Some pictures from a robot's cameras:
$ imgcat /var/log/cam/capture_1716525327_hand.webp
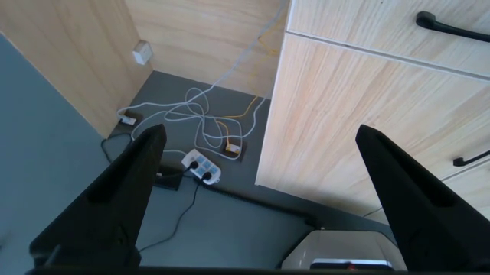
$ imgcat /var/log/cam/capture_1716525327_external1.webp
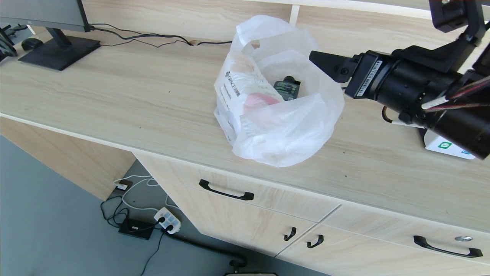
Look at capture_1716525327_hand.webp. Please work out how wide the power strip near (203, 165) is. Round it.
9 centimeters
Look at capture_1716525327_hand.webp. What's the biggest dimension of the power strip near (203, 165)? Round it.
17 centimeters
